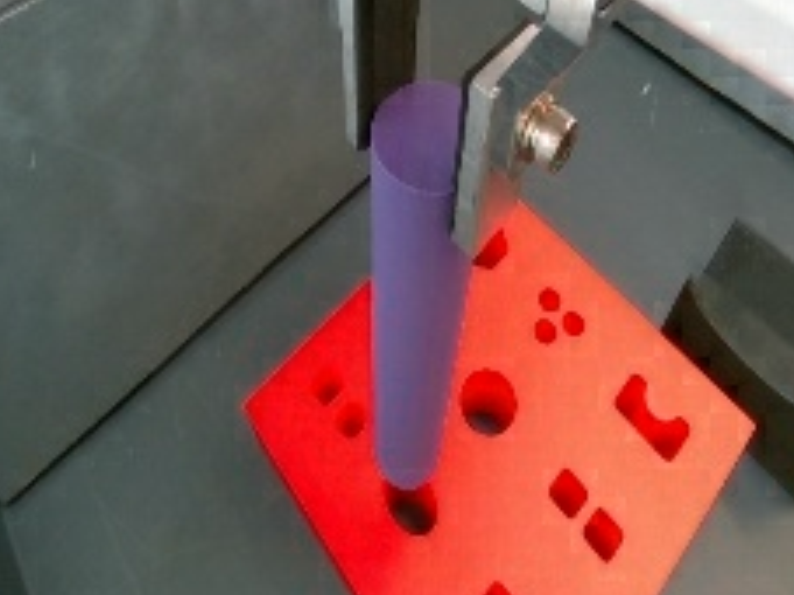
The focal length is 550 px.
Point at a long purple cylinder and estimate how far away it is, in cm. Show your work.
Location: (417, 271)
Edges: (376, 285), (466, 285)
Span in pixels = 466 - 376 = 90 px
Actual span ≈ 2.9 cm
Distance from the camera = focal length × actual span / span in pixels = 550 × 2.9 / 90 = 17.7 cm
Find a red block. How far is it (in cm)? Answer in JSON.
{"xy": [585, 453], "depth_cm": 33.2}
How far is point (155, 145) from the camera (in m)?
0.411
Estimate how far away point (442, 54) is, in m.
0.538
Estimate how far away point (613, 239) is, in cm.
46.2
